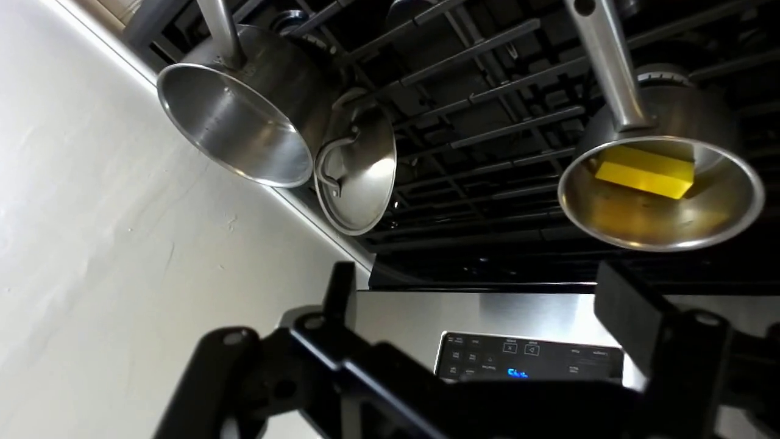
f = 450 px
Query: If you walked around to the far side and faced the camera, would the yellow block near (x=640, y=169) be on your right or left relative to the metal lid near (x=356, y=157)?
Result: Left
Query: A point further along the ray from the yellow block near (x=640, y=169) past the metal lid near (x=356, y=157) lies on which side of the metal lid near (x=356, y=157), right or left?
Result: Left
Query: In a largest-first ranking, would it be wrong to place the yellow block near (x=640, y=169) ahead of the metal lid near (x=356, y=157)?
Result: Yes
